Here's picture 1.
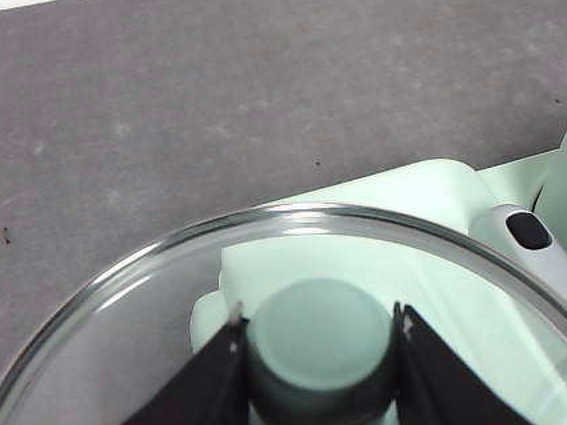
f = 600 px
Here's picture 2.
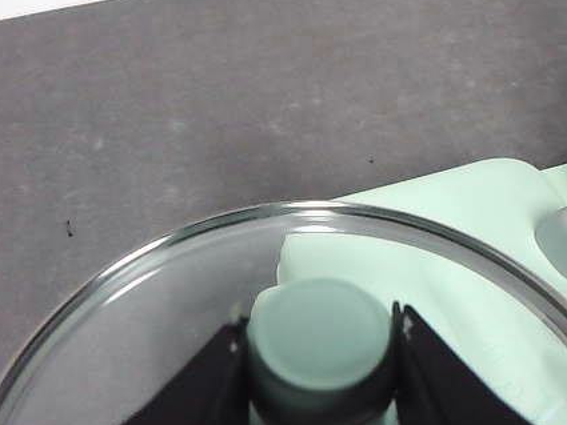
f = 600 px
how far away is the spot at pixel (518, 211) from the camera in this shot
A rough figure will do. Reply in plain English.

The camera is 13 inches from the spot at pixel (518, 211).

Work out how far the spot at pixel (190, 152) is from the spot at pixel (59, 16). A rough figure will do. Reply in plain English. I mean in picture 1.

Close to 9 inches.

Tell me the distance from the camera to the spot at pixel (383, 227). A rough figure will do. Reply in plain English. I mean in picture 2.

The spot at pixel (383, 227) sits about 7 inches away.

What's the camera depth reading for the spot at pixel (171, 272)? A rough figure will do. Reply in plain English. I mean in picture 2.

I'd estimate 7 inches.

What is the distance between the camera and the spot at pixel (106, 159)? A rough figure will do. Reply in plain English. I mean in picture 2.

19 inches or so.

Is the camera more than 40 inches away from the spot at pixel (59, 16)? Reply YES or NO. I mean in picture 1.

NO

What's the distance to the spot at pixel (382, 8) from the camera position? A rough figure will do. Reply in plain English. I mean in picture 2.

Somewhere near 23 inches.

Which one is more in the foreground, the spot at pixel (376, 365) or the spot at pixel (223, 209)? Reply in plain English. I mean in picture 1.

The spot at pixel (376, 365), I think.

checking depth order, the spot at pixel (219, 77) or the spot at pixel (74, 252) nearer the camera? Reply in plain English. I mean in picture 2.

Looks like the spot at pixel (74, 252).

